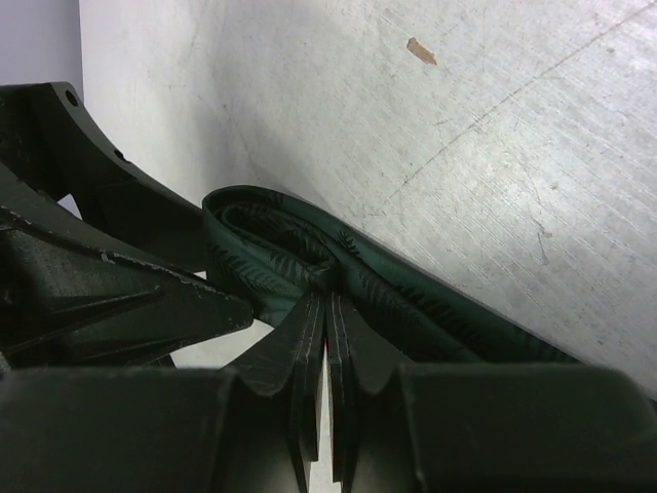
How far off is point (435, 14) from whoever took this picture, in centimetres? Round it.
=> It's about 11 cm away.
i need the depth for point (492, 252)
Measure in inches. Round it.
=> Its depth is about 4 in.
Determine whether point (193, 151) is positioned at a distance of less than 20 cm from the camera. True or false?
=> false
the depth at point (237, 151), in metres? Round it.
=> The camera is 0.21 m from point (237, 151).
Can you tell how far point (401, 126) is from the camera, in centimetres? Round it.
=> Close to 13 cm.
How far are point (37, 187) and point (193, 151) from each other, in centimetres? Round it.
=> ~10 cm
